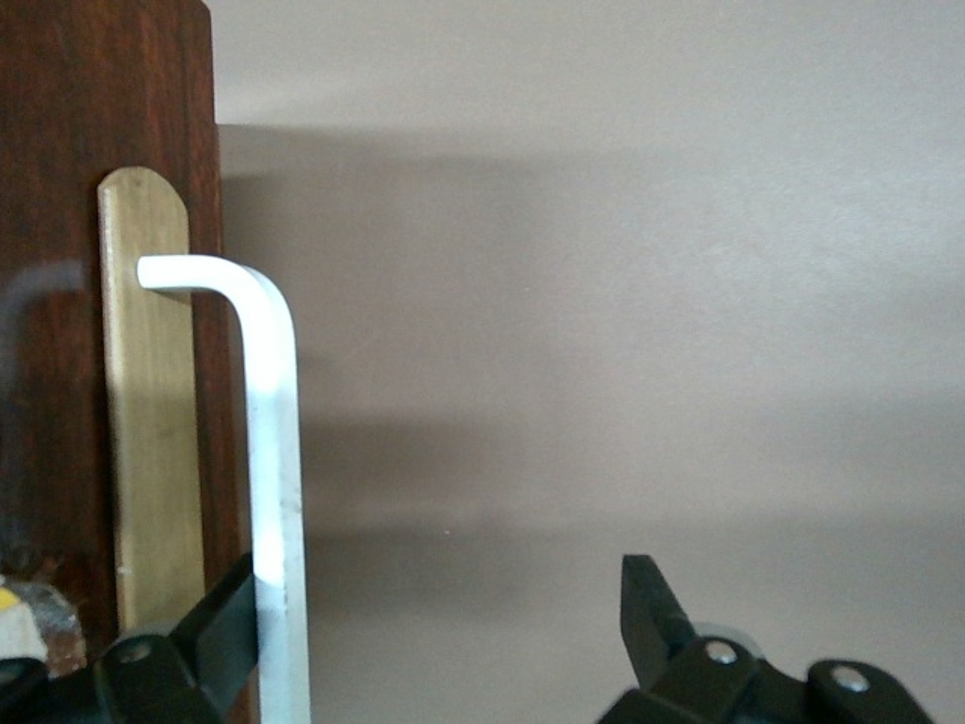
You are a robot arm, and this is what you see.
Please report the distance between the fingertips and the handle located at (260, 305). Round it.
9 cm
